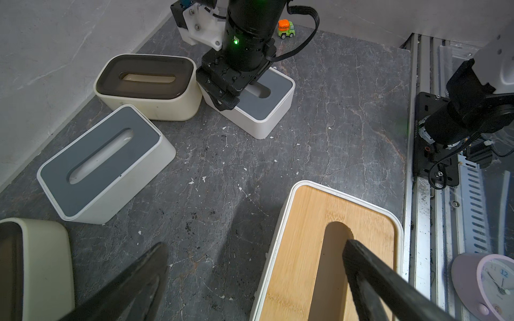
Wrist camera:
Is the lid at (136,76) further left than the gripper is? Answer yes or no.
=> yes
What's the forward offset of the lid at (136,76) from the fingertips along the tool axis, in cm? Number only.
=> 34
